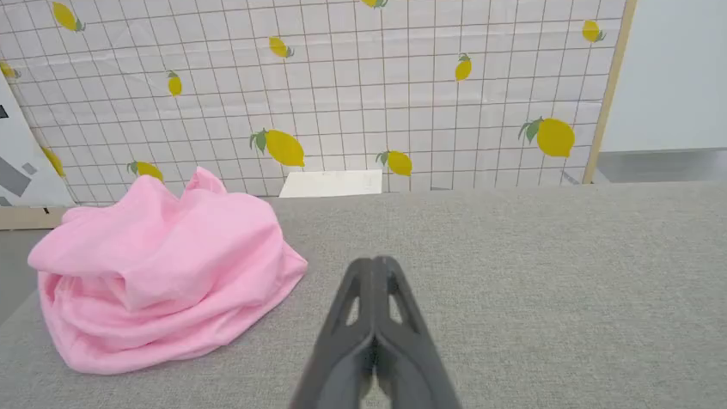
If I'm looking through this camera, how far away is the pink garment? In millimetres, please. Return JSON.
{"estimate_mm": 262}
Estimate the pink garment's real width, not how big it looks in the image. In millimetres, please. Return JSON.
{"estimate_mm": 182}
